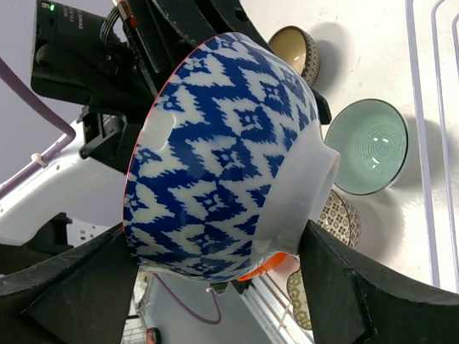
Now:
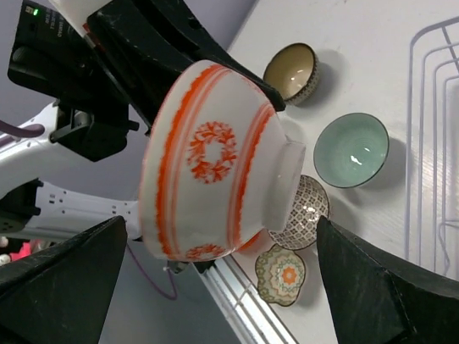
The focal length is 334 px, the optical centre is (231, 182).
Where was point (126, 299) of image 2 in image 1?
[182, 321]
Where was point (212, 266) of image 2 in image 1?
[251, 286]
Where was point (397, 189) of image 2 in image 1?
[433, 183]
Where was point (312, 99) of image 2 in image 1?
[318, 86]
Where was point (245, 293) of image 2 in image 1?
[286, 314]
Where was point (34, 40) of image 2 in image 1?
moved
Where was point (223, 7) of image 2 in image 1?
hidden
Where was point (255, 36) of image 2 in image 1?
hidden
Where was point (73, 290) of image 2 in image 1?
on the gripper
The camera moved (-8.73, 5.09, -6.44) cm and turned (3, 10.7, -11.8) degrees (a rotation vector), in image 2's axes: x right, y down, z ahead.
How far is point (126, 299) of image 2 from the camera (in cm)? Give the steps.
In image 1: (182, 321)
Lens distortion: small
Without the rotation = (182, 321) rotated by (-3, -10.7, 11.8) degrees = (82, 330)
Shift in x = 82 - 126 = -44 px
Pixels from centre = 82 - 231 = -149 px
Depth = (focal length * move right - pixels from centre * move ahead) / shift = (334 * (-8.73) - (-149) * (-6.44)) / (-44) = (-2915.82 - 959.56) / (-44) = -3875.38 / (-44) = 88.1 cm
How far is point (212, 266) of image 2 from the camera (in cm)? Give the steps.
In image 1: (251, 286)
Lens distortion: small
Without the rotation = (251, 286) rotated by (-3, -10.7, 11.8) degrees = (164, 302)
Shift in x = 164 - 212 = -48 px
Pixels from centre = 164 - 231 = -67 px
Depth = (focal length * move right - pixels from centre * move ahead) / shift = (334 * (-8.73) - (-67) * (-6.44)) / (-48) = (-2915.82 - 431.48) / (-48) = -3347.3 / (-48) = 69.7 cm
